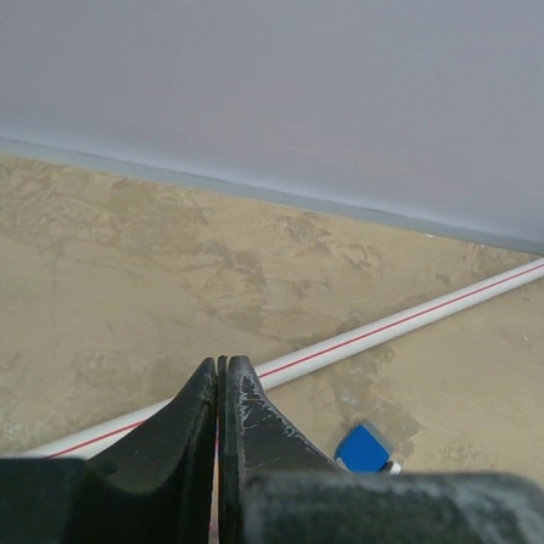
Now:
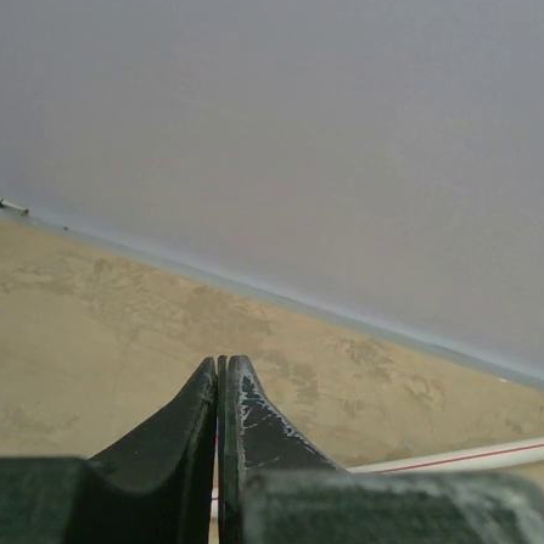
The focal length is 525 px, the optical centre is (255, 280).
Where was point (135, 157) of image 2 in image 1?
[15, 30]
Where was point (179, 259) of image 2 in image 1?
[88, 150]
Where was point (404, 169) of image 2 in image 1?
[345, 29]
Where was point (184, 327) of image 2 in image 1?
[112, 231]
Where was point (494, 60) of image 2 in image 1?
out of view
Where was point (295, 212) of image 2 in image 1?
[221, 85]
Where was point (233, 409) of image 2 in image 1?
on the gripper
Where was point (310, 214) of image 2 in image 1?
[239, 87]
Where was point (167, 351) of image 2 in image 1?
[100, 261]
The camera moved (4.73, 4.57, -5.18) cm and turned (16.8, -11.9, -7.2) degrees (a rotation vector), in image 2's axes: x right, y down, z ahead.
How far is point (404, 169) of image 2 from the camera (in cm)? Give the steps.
Same point in image 1: (345, 29)
Lens distortion: small
With the camera's turn undone = (345, 29) rotated by (-16.8, 11.9, 7.2) degrees = (471, 209)
Disparity in x = 471 - 404 = 67 px
Pixels from centre = 471 - 255 = 216 px
Depth = (focal length × move right - pixels from centre × move ahead) / disparity = (525 × 4.73 - 216 × (-5.18)) / 67 = (2483.25 - (-1118.88)) / 67 = 3602.13 / 67 = 53.8 cm
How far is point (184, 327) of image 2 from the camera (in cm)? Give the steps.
Same point in image 1: (112, 231)
Lens distortion: small
With the camera's turn undone = (112, 231) rotated by (-16.8, 11.9, 7.2) degrees = (221, 375)
Disparity in y = 375 - 327 = 48 px
Pixels from centre = 375 - 280 = 95 px
Depth = (focal length × move down - pixels from centre × move ahead) / disparity = (525 × 4.57 - 95 × (-5.18)) / 48 = (2399.25 - (-492.1)) / 48 = 2891.35 / 48 = 60.2 cm
